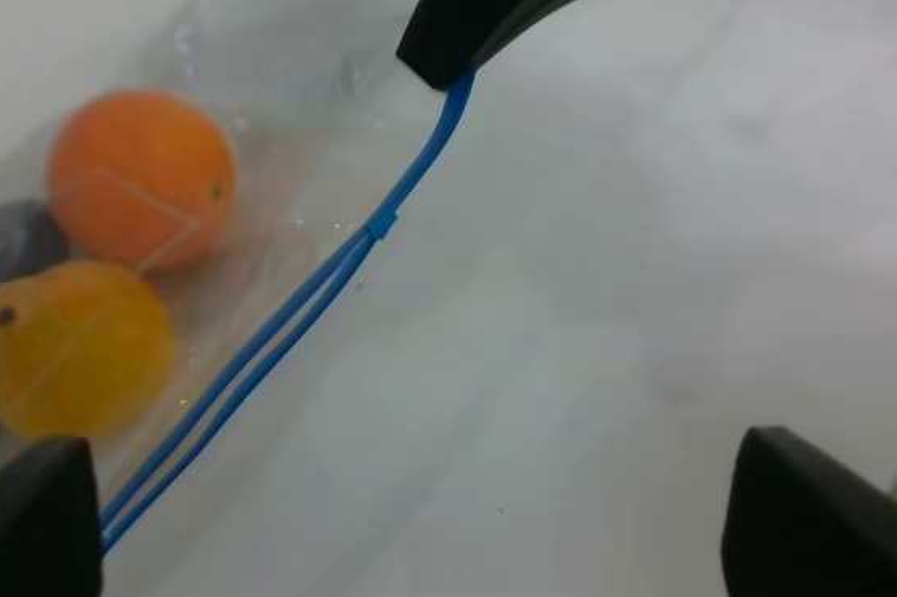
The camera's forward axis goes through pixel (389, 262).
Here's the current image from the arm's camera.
### Tell me where the yellow pear is, measured from the fingertips: x, y, z in cm, camera axes x forward, y left, z up.
27.4, 13.3, -0.3

